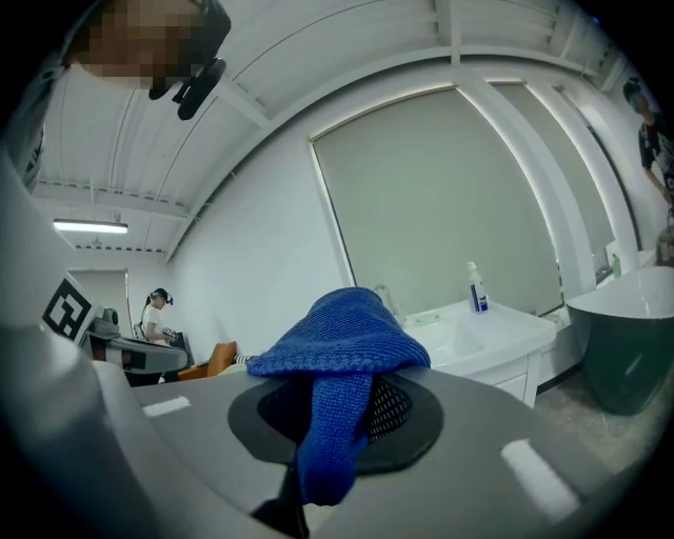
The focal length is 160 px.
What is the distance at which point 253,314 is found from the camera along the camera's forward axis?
54.34 inches

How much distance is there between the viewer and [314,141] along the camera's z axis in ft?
4.153

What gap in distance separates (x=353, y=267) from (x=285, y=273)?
522 millimetres

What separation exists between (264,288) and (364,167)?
128.8cm

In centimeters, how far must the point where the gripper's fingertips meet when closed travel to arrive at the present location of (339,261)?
96.1

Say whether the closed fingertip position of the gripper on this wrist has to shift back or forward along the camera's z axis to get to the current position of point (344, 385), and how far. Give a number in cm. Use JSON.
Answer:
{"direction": "back", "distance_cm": 4.1}

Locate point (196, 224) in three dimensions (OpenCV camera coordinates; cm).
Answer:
(-223.2, -76.8, 198.0)

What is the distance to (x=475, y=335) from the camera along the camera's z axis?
42.0 centimetres

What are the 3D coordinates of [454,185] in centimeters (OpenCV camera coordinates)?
(78.3, -58.4, 84.3)

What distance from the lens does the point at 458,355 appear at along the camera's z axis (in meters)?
0.377

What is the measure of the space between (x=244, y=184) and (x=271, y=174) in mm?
408

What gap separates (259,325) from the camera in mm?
1348

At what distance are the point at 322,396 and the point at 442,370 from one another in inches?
17.05

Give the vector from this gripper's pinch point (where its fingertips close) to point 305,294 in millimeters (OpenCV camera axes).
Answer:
(-218, 100, 1019)

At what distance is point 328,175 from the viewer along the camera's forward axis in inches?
47.87

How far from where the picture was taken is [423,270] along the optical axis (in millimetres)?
951

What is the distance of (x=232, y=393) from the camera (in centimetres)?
4.9

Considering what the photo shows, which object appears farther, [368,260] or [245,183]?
[245,183]

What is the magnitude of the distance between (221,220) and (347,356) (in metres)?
2.204

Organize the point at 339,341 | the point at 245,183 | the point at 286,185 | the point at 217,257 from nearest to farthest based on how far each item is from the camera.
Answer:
1. the point at 339,341
2. the point at 286,185
3. the point at 245,183
4. the point at 217,257

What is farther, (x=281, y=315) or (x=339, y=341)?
(x=281, y=315)

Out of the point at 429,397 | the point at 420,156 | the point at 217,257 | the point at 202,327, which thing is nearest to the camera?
the point at 429,397

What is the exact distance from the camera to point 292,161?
1.211m

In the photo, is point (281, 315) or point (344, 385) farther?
point (281, 315)

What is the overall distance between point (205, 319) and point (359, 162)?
2661 millimetres

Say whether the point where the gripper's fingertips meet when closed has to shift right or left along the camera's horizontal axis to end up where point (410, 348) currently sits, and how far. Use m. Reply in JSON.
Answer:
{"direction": "right", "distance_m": 0.046}

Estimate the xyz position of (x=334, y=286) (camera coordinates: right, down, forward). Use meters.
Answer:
(-0.018, 0.090, 1.031)
